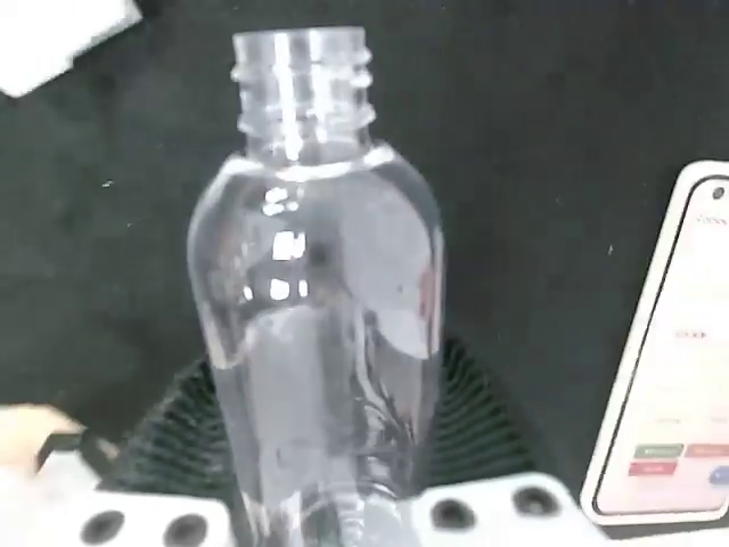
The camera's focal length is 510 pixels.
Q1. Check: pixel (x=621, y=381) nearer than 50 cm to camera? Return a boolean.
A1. True

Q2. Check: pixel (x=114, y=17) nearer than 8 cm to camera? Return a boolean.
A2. False

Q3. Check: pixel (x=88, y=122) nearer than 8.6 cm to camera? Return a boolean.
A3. False

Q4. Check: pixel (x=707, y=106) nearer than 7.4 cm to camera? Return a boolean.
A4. False

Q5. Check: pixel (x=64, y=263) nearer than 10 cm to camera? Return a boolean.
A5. False

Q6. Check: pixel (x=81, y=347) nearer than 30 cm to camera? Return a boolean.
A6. True

